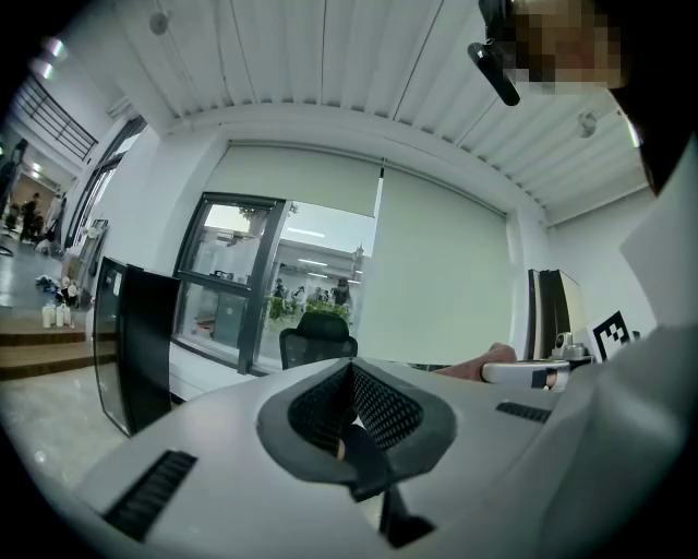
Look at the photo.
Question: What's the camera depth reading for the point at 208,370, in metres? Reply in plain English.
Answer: Roughly 0.95 meters from the viewpoint.

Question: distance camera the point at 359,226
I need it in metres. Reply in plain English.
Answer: Roughly 1.38 meters.

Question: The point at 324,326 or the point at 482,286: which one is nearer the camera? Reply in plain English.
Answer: The point at 324,326 is closest.

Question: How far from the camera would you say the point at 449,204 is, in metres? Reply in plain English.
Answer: It's roughly 1.52 meters from the lens.

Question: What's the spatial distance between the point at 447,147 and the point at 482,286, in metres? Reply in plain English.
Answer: About 1.51 meters.

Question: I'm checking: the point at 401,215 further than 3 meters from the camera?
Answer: Nope

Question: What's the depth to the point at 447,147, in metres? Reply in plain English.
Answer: It's roughly 1.32 meters from the lens.

